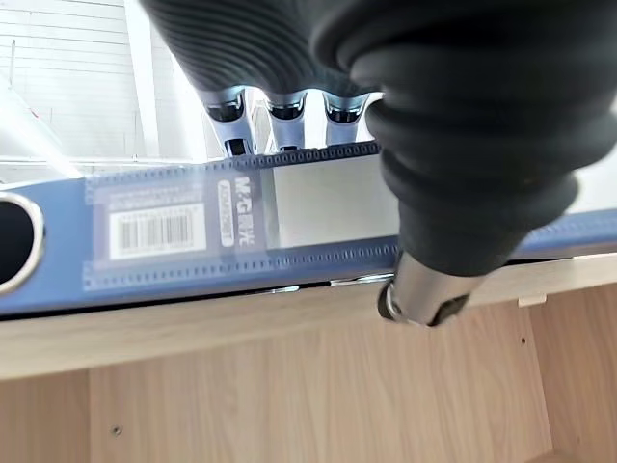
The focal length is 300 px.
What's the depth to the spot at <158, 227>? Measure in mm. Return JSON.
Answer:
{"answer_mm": 98}
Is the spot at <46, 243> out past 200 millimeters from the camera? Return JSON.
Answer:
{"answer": false}
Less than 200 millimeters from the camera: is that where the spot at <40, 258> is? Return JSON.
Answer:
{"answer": true}
